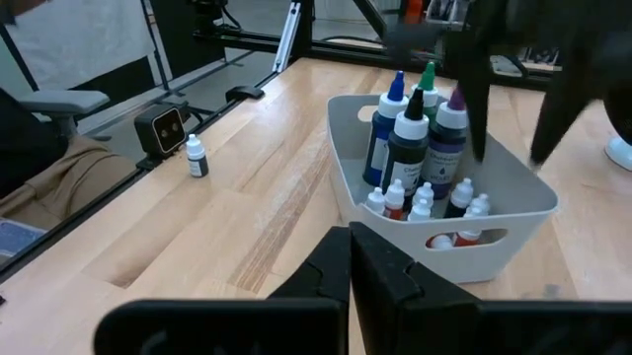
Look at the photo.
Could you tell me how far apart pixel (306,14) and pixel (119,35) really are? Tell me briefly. Somewhere around 77.1 in.
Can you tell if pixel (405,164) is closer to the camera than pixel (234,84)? yes
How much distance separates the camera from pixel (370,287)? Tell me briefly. I'd estimate 3.0 in.
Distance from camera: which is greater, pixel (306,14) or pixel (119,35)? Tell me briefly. Pixel (119,35) lies farther out.
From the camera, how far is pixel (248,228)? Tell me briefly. It's 11.6 in away.
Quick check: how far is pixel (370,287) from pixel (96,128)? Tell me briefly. Somewhere around 94.6 in.
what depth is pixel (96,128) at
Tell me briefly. Somewhere near 78.7 in.
